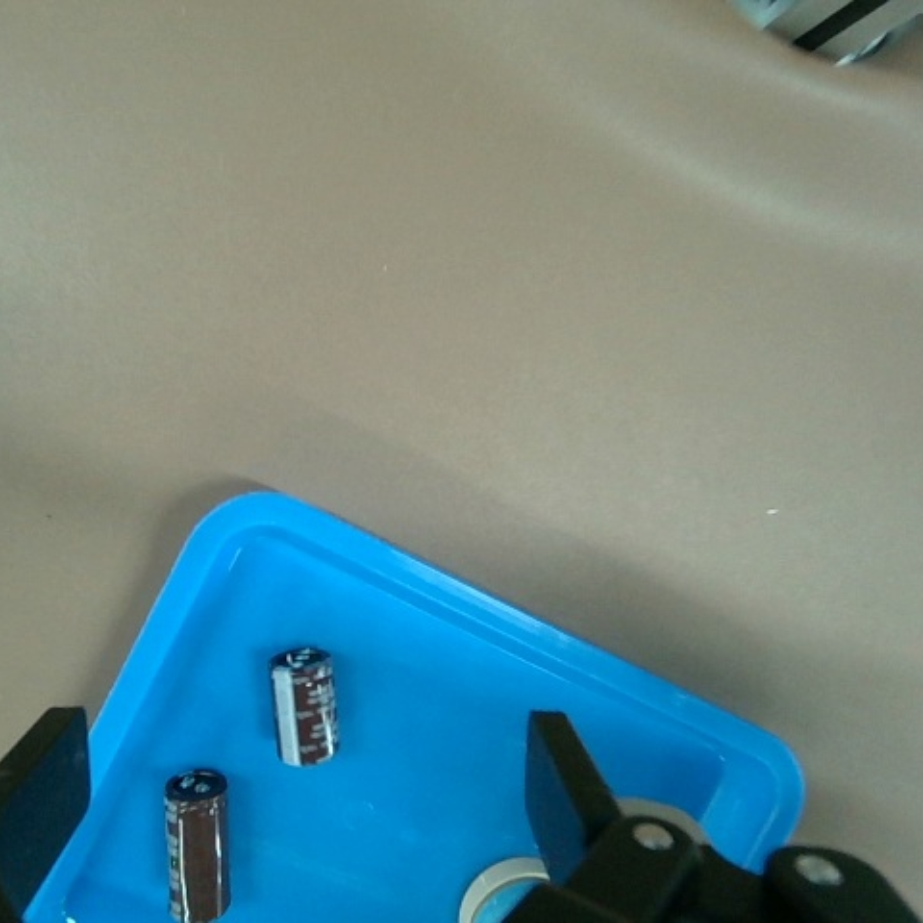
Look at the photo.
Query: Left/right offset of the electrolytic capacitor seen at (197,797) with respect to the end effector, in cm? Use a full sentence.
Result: The off-center distance of the electrolytic capacitor seen at (197,797) from the gripper centerline is 6 centimetres left.
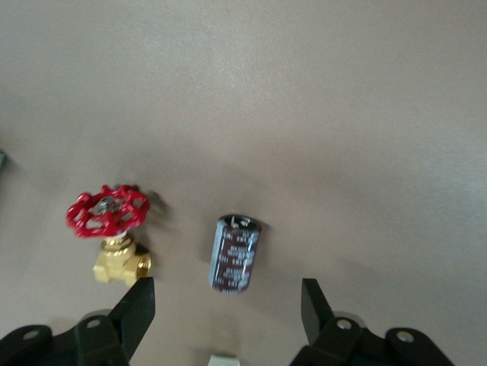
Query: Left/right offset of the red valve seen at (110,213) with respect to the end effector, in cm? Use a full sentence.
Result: The off-center distance of the red valve seen at (110,213) from the gripper centerline is 7 centimetres left.
